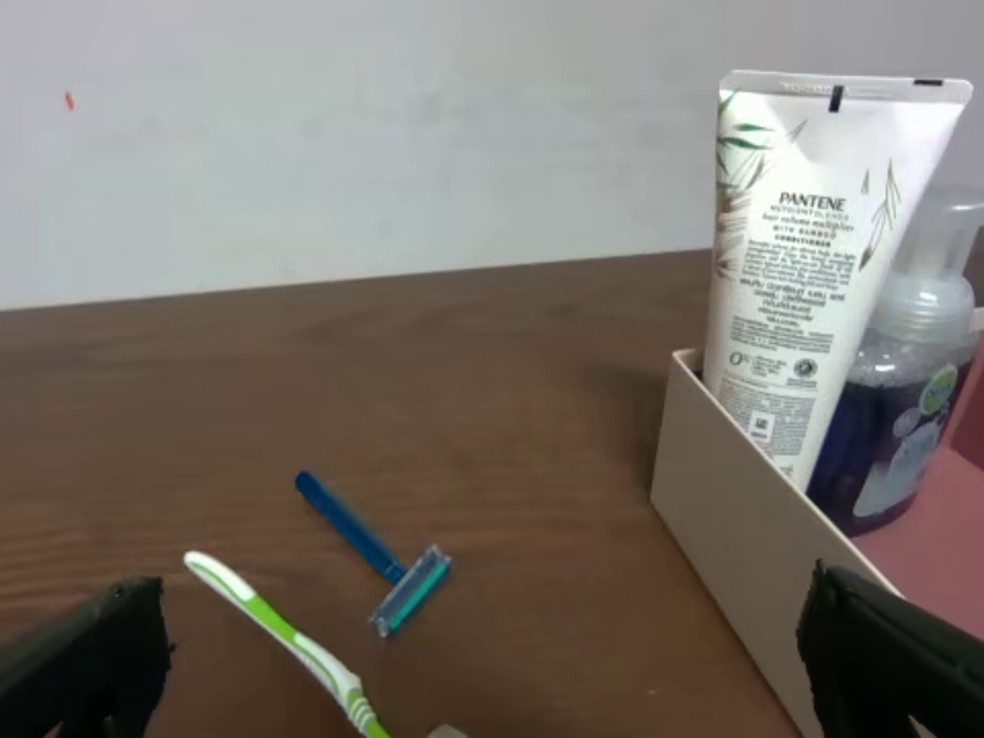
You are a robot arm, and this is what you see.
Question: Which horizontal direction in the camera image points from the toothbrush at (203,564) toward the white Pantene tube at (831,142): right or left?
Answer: Right

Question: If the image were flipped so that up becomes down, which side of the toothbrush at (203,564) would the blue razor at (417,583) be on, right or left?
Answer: Right

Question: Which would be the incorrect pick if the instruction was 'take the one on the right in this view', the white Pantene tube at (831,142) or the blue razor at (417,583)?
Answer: The blue razor

